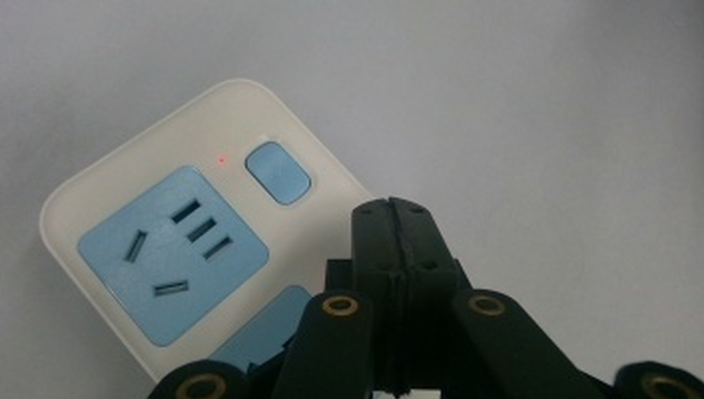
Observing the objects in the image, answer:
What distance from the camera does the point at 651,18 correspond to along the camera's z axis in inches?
8.27

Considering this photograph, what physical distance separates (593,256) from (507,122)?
6.0 centimetres

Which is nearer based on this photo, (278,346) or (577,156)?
(278,346)

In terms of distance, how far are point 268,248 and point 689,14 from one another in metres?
0.239

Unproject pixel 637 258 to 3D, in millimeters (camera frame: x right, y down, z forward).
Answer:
(108, 22, 164)

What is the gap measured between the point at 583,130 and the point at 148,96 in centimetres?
17.0

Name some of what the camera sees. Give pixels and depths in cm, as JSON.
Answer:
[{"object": "tiny red light", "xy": [222, 158], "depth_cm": 11.8}, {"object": "small blue switch", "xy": [278, 174], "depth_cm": 11.9}]

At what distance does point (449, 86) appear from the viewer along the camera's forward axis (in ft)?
0.576

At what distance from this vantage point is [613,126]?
18.4cm

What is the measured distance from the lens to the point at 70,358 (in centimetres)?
12.1

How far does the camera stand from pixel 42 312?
123 mm

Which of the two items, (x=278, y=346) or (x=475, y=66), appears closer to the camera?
(x=278, y=346)

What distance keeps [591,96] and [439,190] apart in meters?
0.086

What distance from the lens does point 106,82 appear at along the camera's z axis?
0.495ft

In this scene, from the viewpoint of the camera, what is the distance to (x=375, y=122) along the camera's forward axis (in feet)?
0.538

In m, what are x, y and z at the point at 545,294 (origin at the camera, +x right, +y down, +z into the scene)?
(0.068, 0.034, 0.153)

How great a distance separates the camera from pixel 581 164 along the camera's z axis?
0.174m

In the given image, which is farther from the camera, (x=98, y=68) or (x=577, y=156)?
(x=577, y=156)
